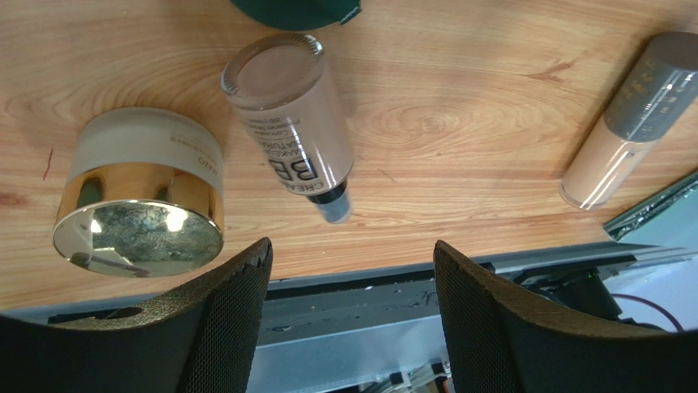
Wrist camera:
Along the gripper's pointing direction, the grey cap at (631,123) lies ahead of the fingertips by 70 millimetres.
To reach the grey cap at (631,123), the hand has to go right.
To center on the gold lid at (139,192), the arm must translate left.
